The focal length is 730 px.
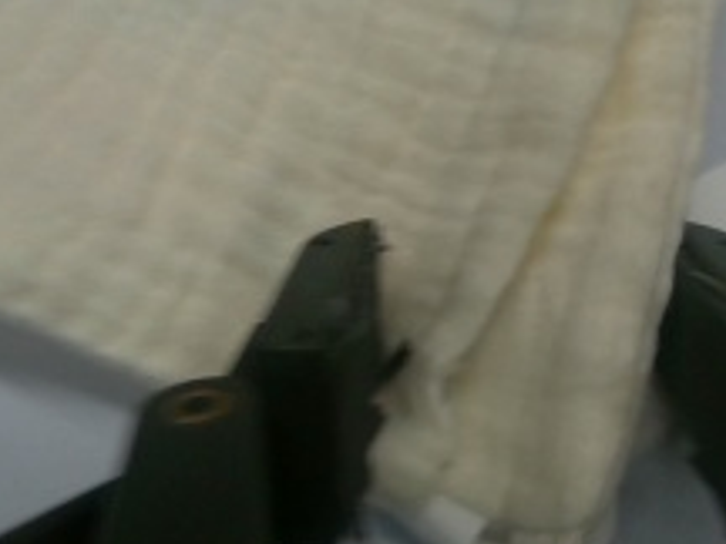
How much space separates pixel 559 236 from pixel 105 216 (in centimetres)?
6.8

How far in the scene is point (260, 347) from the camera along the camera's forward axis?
2.88 inches

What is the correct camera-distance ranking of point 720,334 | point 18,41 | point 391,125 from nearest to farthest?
point 720,334 → point 391,125 → point 18,41

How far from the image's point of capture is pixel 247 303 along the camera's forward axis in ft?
0.34

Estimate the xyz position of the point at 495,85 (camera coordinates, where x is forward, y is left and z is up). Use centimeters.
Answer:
(10.9, -2.1, 2.9)

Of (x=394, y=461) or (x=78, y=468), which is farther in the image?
(x=78, y=468)

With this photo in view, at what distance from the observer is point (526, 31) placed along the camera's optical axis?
0.366 ft

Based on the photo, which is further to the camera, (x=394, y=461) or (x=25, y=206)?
(x=25, y=206)

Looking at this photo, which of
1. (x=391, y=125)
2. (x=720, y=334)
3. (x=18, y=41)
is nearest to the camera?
(x=720, y=334)

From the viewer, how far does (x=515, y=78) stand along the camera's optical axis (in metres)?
0.11

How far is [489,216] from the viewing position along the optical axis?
3.75 inches

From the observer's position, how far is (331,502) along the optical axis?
0.07 m

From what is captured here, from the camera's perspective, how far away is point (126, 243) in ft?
0.37

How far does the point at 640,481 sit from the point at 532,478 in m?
0.02

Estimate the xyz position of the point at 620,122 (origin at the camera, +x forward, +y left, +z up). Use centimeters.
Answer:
(9.3, -3.4, 2.0)

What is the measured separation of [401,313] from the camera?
0.10m

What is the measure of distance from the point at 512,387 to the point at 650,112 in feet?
0.13

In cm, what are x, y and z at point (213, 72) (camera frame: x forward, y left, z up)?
(13.1, 2.6, 3.5)

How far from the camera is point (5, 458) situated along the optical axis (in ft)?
0.43

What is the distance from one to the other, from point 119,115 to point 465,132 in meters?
0.06

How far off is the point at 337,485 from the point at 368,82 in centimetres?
7.0

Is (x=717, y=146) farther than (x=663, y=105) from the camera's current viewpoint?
Yes
